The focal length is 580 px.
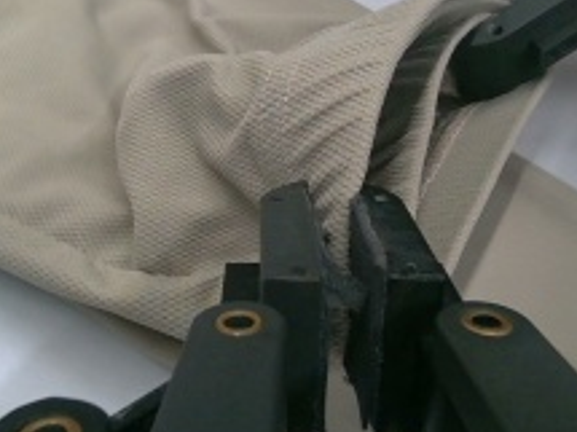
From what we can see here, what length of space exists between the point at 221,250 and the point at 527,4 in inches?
4.30

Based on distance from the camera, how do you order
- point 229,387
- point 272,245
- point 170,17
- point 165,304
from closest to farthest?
point 229,387, point 272,245, point 165,304, point 170,17

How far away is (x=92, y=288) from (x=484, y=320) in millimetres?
98

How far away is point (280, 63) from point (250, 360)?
3.37 inches

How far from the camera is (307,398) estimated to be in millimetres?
78

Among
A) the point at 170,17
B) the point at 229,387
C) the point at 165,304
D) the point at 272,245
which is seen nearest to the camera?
the point at 229,387

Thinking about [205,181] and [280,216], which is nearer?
[280,216]

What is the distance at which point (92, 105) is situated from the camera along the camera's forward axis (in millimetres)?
179

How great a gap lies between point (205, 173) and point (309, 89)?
4.0 centimetres

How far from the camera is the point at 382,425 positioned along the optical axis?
0.081 meters

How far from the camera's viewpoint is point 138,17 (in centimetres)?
20.5

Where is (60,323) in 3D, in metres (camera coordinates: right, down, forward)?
(-0.058, 0.027, 0.144)

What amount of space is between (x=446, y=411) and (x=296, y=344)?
21 mm

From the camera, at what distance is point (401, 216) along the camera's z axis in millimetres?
95

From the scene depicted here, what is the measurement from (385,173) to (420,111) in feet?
0.066

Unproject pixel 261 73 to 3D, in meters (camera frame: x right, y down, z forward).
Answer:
(-0.007, -0.034, 0.140)

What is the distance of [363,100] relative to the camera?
0.375 feet

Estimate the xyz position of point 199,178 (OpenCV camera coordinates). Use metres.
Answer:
(-0.023, -0.009, 0.148)

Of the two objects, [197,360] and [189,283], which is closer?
[197,360]

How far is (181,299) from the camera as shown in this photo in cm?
13.9

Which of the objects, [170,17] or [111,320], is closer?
[111,320]

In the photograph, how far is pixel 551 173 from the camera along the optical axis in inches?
7.99

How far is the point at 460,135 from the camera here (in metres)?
0.169
